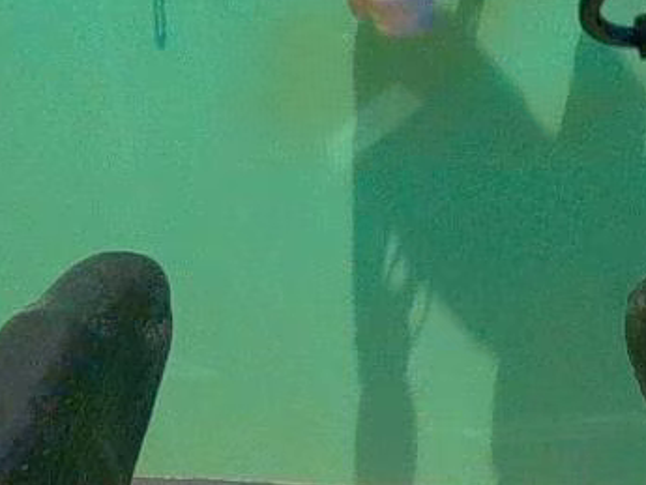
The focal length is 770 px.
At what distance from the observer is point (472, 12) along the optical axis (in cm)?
27.7

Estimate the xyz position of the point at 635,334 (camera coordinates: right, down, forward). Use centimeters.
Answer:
(4.0, 1.2, 9.5)

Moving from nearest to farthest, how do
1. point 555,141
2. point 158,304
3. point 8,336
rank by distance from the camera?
1. point 8,336
2. point 158,304
3. point 555,141

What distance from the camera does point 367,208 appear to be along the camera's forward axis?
325 mm

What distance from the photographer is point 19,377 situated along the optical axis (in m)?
0.07

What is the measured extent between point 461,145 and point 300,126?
0.216ft

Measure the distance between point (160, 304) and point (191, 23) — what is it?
215 mm

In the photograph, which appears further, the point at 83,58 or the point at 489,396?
the point at 489,396

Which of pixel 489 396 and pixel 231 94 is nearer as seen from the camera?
pixel 231 94

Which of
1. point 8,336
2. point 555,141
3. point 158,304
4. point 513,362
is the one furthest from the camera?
point 513,362

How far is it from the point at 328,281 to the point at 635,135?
146 millimetres

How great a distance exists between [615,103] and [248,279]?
0.577 feet

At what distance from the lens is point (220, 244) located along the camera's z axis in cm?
34.3

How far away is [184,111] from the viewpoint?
1.019ft

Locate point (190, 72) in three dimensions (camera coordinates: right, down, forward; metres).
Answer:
(-0.053, -0.068, 0.302)

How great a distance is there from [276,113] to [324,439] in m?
0.18

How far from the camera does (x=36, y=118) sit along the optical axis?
1.049ft

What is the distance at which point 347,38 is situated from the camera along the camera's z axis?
0.943ft

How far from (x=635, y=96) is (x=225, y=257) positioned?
186mm

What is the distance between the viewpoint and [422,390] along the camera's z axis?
377mm

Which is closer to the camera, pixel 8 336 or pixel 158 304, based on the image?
pixel 8 336

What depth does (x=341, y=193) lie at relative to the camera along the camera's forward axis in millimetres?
324

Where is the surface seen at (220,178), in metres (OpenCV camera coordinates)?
(-0.044, -0.027, 0.326)
